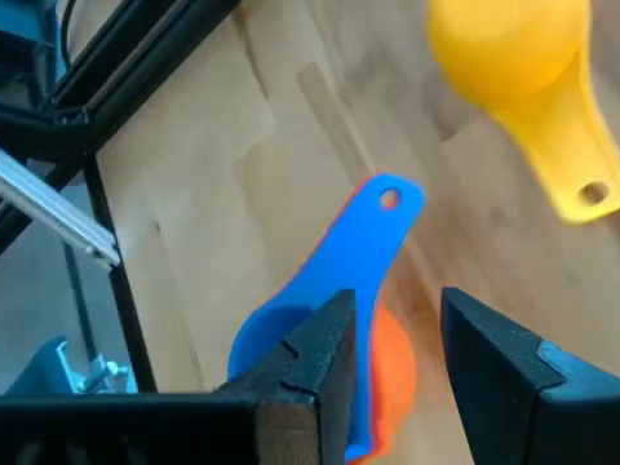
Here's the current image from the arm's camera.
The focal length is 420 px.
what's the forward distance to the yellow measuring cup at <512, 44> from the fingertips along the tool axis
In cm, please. 9.4 centimeters.
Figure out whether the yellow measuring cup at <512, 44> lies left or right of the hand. Right.
